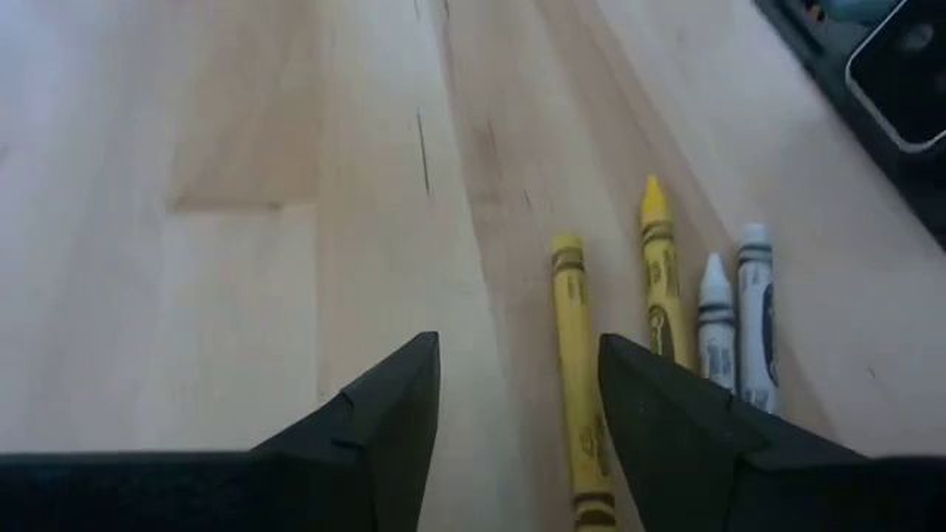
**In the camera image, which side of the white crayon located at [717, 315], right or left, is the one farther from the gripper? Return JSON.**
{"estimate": "right"}

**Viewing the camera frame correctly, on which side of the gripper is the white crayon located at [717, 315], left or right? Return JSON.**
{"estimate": "right"}

